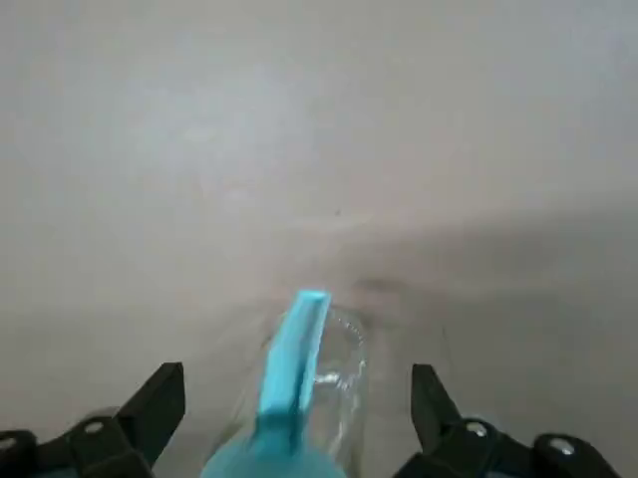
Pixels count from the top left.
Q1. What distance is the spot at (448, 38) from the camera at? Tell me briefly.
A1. Roughly 256 mm.

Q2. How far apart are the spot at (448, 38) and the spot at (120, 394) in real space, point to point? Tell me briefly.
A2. Somewhere around 373 mm.

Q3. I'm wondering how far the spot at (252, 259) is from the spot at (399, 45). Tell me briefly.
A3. My estimate is 183 mm.

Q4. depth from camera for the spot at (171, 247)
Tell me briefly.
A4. Maybe 298 mm.

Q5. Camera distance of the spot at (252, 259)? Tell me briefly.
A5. Depth: 293 mm.

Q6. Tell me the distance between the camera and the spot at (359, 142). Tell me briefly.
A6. Close to 272 mm.

